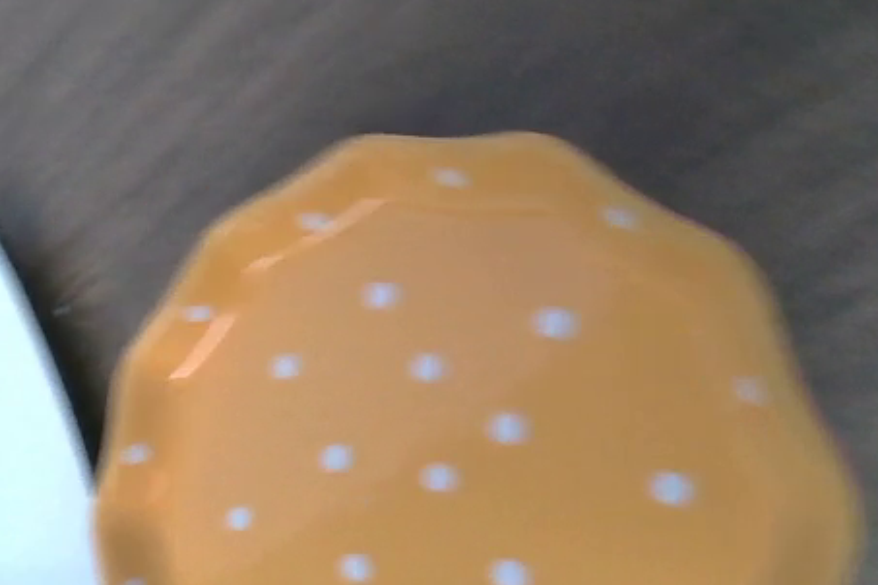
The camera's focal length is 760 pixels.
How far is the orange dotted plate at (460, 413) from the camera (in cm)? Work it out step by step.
Actual size ≈ 19.7 cm
Opposite edges: (99, 487), (851, 487)
Size in pixels = 851 − 99 = 752 px
Depth = focal length × actual size ÷ size in pixels = 760 × 19.7 ÷ 752 = 19.9 cm
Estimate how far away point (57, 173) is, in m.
0.330
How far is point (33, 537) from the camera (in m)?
0.298
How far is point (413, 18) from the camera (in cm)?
25.2
